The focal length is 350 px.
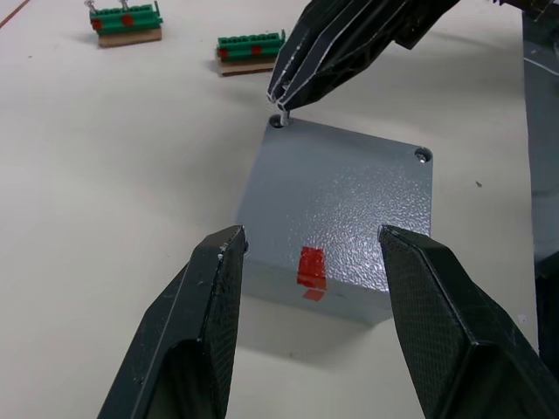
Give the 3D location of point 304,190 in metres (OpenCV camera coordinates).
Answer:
(0.010, -0.007, 0.136)

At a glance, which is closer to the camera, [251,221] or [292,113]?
[251,221]

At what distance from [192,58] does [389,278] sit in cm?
22.1

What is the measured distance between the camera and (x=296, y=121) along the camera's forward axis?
0.498 ft

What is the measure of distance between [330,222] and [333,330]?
2.38 inches

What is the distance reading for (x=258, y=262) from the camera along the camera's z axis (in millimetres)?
121

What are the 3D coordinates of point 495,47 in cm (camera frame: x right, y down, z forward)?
(17.8, -13.3, 28.1)

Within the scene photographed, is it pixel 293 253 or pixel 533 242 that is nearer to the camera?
pixel 293 253

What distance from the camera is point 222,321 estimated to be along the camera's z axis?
6.9cm

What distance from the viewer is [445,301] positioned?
62 millimetres

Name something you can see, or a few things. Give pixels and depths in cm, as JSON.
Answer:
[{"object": "lid", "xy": [345, 200], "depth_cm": 13.5}]

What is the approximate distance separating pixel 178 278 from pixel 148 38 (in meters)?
0.24

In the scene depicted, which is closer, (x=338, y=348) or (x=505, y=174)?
(x=338, y=348)

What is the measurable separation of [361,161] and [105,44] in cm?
20.8

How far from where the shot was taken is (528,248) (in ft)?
0.64

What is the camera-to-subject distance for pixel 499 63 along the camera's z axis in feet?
0.89

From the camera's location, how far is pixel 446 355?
0.200ft

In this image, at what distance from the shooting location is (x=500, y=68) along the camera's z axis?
0.884 feet
